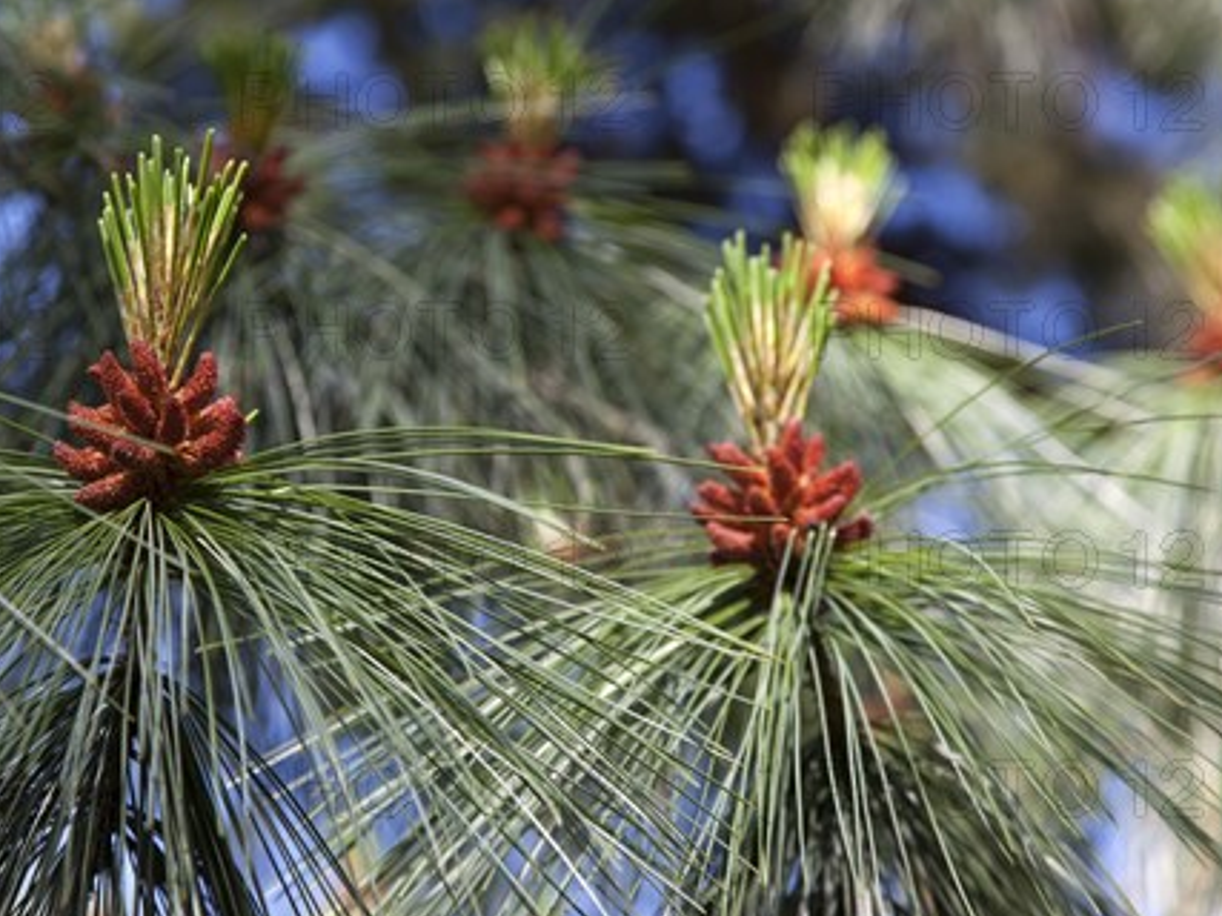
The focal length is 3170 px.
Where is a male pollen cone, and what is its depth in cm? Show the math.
Position in the image: (150, 430)
Opposite edges: (64, 468), (233, 399)
Size in the image = sqrt((233 - 64)^2 + (468 - 399)^2) = 183 px
Real size: about 5.8 cm
Distance from the camera = focal length * real size / size in the image = 3170 * 5.8 / 183 = 100.5 cm
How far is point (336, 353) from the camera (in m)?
1.350
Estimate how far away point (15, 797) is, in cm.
98.4
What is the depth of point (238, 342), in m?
1.325
